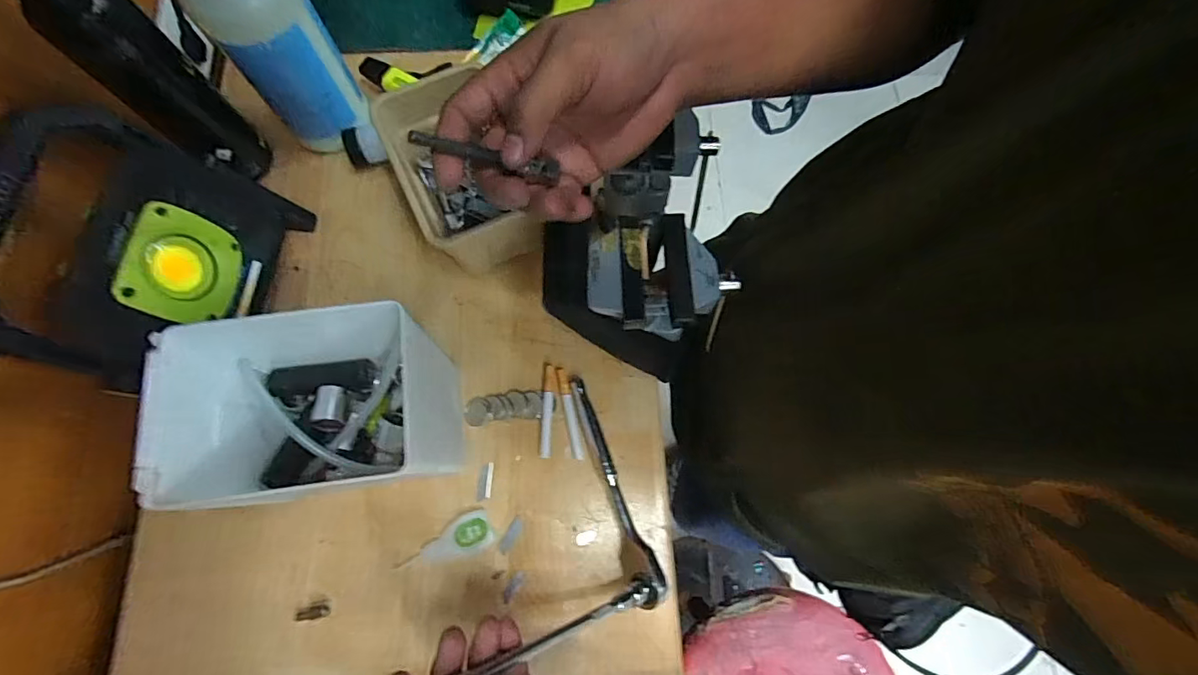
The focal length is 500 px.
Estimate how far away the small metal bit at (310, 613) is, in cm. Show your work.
Edges: (294, 617), (331, 607)
Physical span across the line of sight ~ 3.1 cm
Apparent span = sqrt((331 - 294)**2 + (617 - 607)**2) = 38 px
Distance from the camera = focal length * physical span / apparent span = 500 * 3.1 / 38 = 40.8 cm
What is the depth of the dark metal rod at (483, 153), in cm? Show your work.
Edges: (408, 139), (559, 173)
Physical span across the line of sight ~ 8.0 cm
Apparent span = sqrt((559 - 408)**2 + (173 - 139)**2) = 155 px
Distance from the camera = focal length * physical span / apparent span = 500 * 8.0 / 155 = 25.8 cm
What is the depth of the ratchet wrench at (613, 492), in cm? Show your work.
Edges: (580, 377), (655, 606)
Physical span across the line of sight ~ 20.6 cm
Apparent span = sqrt((655 - 580)**2 + (606 - 377)**2) = 241 px
Distance from the camera = focal length * physical span / apparent span = 500 * 20.6 / 241 = 42.7 cm
